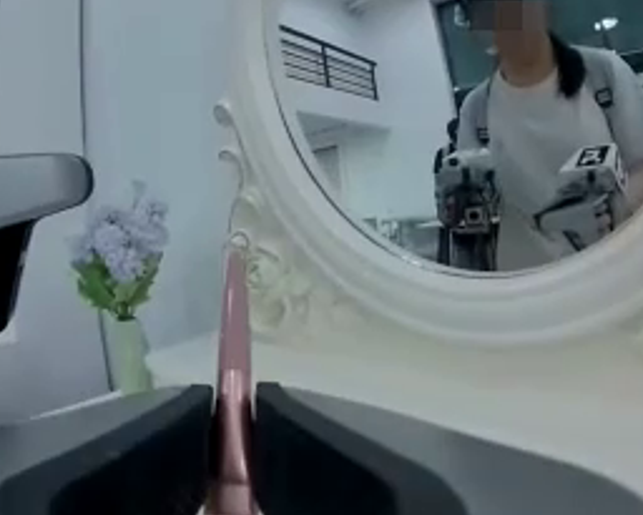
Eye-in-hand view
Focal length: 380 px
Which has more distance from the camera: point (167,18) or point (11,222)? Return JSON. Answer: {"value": "point (167,18)"}
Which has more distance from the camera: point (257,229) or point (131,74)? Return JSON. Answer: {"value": "point (131,74)"}
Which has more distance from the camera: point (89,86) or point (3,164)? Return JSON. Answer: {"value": "point (89,86)"}
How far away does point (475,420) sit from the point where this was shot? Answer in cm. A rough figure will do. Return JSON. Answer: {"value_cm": 30}
